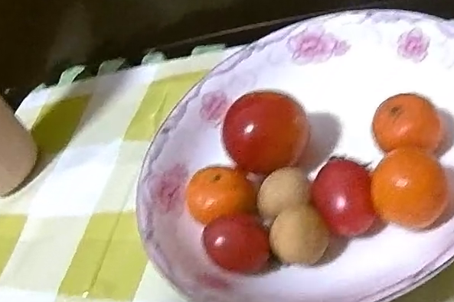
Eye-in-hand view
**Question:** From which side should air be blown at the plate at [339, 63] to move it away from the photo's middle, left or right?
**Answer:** left

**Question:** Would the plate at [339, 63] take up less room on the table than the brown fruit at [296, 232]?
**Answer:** no

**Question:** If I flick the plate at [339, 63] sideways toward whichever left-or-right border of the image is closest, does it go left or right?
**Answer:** right

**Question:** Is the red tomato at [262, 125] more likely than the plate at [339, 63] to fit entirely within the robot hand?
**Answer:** yes

